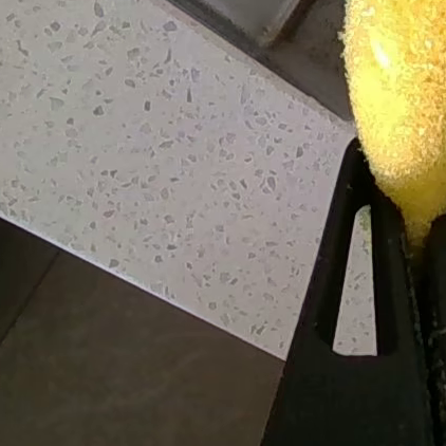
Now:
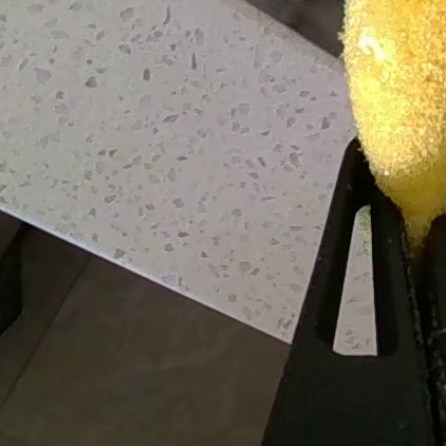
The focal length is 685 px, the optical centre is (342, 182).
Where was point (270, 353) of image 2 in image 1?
[213, 393]
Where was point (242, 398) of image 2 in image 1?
[183, 440]
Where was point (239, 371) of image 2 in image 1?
[181, 412]
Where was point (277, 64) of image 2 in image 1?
[260, 101]
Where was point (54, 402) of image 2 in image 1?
out of view
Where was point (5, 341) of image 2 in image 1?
out of view
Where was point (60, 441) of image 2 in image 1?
out of view
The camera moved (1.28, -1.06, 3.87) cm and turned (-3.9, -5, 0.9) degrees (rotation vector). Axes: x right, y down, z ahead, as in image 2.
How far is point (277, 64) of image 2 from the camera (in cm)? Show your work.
In image 1: (260, 101)
Lens distortion: small
With the camera's turn undone = (260, 101) rotated by (3.9, 5, -0.9) degrees = (318, 55)
Parallax in x = 318 - 277 = 41 px
Pixels from centre = 318 - 342 = -24 px
Depth = (focal length * move right - pixels from centre * move ahead) / parallax = (685 * 1.28 - (-24) * 3.87) / 41 = (876.8 - (-92.88)) / 41 = 969.68 / 41 = 23.7 cm
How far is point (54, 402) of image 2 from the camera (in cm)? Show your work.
In image 1: out of view, so can't triangulate
Depth ~ 125.9 cm
